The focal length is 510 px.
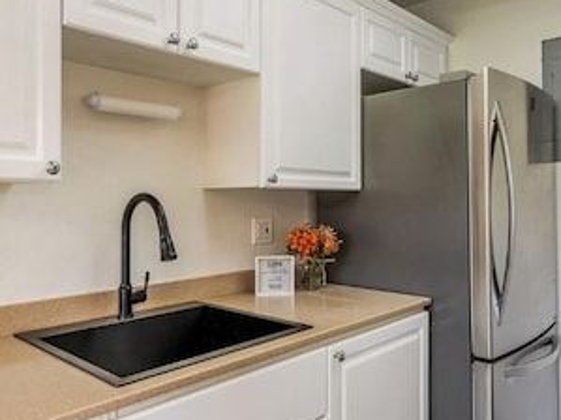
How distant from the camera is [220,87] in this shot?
1.91 metres

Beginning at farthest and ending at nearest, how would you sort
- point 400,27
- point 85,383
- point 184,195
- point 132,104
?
point 400,27 → point 184,195 → point 132,104 → point 85,383

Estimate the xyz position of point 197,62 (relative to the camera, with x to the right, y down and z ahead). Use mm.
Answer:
(-267, -475, 1614)

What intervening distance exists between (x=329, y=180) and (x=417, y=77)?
870mm

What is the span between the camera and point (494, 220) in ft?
6.04

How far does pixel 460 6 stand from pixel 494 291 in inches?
66.1

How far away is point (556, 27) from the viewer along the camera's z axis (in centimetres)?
243

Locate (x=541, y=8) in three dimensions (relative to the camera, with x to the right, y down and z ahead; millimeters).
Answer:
(1268, -985, 2478)

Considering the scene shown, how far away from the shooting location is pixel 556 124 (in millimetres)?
2420

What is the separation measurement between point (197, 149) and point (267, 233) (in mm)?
513

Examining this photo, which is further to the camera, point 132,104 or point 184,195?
point 184,195

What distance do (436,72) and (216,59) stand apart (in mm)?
1518

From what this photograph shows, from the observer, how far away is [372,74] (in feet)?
7.44

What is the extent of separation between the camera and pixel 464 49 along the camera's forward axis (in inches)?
108

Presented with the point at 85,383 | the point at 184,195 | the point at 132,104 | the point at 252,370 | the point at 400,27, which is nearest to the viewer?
the point at 85,383

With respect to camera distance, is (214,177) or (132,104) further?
(214,177)

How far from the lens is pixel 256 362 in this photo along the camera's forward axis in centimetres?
128

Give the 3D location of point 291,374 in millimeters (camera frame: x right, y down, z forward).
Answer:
(29, 446, 1390)

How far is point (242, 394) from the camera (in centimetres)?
125

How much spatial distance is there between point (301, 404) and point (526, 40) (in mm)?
2116

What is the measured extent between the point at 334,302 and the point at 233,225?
53 centimetres

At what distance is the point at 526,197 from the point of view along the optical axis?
2058mm

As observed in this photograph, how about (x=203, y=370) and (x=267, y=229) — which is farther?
(x=267, y=229)
